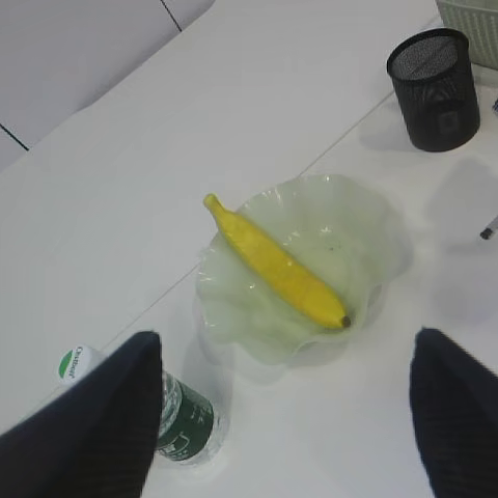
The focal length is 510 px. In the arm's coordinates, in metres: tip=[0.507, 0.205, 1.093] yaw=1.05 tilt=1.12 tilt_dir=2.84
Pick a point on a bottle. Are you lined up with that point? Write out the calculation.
Bottle: at (190, 435)
Spot straight below the gripper: below the image
Offset right in the image ≈ -0.204 m
Offset up in the image ≈ 0.099 m
Image right, in the arm's axes = (cos(yaw), sin(yaw)) = (cos(1.05), sin(1.05)) = (0.498, 0.867)
Image up, in the arm's axes = (-sin(yaw), cos(yaw)) = (-0.867, 0.498)
Move = offset right × image right + offset up × image up = -0.204 × (0.498, 0.867) + 0.099 × (-0.867, 0.498) = (-0.187, -0.128) m
Target = tip + move = (0.507, 0.205) + (-0.187, -0.128) = (0.320, 0.077) m
Length of the move = √((-0.187)² + (-0.128)²) = 0.227 m
Lined up (within 0.02 m)? 0.227 ≥ 0.02, so no
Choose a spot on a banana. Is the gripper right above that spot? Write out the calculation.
Banana: at (287, 277)
Spot straight below the gripper: below the image
Offset right in the image ≈ -0.120 m
Offset up in the image ≈ 0.252 m
Image right, in the arm's axes = (cos(yaw), sin(yaw)) = (cos(1.05), sin(1.05)) = (0.498, 0.867)
Image up, in the arm's axes = (-sin(yaw), cos(yaw)) = (-0.867, 0.498)
Move = offset right × image right + offset up × image up = -0.120 × (0.498, 0.867) + 0.252 × (-0.867, 0.498) = (-0.278, 0.021) m
Target = tip + move = (0.507, 0.205) + (-0.278, 0.021) = (0.229, 0.226) m
Length of the move = √((-0.278)² + 0.021²) = 0.279 m
Lined up (within 0.02 m)? 0.279 ≥ 0.02, so no
